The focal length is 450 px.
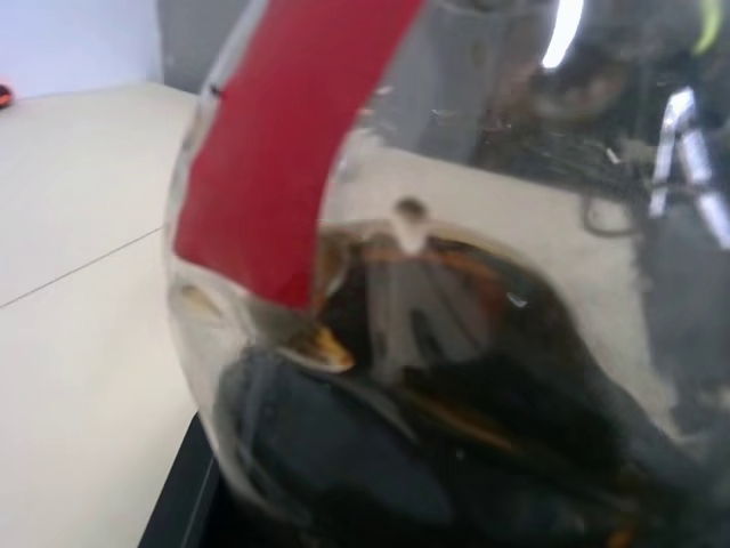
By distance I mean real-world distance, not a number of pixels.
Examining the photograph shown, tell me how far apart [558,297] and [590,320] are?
0.015 meters

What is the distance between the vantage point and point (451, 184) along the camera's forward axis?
0.390 ft

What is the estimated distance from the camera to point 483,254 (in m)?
0.109

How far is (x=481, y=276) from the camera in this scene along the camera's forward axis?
106mm

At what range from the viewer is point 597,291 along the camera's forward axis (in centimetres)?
12.0

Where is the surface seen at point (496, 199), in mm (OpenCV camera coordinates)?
(35, -20, 119)

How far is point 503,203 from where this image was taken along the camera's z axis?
0.391 feet

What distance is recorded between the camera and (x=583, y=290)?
0.115 meters

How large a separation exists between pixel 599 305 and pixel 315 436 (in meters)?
0.084

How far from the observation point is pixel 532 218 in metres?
0.120

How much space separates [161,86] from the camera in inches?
29.22

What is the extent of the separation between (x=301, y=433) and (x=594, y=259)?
3.54 inches

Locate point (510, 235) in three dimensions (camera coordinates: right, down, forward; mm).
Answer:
(38, -10, 116)

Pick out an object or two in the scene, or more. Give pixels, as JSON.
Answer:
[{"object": "bottle", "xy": [435, 376]}]
